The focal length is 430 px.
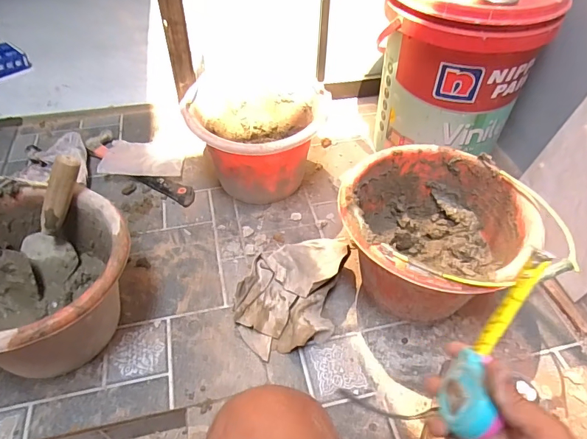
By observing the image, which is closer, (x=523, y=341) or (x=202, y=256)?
(x=523, y=341)

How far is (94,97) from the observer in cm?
119.5

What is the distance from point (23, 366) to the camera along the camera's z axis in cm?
63.3

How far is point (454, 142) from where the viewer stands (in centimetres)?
85.9

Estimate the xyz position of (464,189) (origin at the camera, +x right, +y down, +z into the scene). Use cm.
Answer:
(29.5, -5.1, 73.3)

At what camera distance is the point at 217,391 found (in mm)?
635

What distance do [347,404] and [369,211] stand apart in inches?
12.69

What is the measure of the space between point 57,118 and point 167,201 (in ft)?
1.585

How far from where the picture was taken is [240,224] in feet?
2.841

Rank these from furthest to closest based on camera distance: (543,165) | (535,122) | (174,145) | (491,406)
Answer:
(174,145) > (535,122) > (543,165) > (491,406)

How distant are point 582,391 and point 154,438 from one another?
65.3cm

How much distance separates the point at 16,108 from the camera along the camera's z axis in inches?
45.72

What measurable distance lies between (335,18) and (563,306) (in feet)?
2.661

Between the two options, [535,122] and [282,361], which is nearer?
[282,361]

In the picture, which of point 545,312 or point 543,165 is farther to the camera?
point 543,165

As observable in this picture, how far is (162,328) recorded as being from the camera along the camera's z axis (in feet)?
2.308

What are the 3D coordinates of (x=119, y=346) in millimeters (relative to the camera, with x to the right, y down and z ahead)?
(-280, 204, 684)

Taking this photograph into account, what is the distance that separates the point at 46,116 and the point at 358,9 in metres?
0.861

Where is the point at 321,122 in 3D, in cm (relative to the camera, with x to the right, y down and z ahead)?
(5.3, -17.9, 78.7)

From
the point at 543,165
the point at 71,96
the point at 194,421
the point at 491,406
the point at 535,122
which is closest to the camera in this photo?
the point at 491,406

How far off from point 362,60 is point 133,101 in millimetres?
633

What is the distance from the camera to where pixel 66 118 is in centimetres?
114.2

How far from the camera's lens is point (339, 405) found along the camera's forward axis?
0.620 m
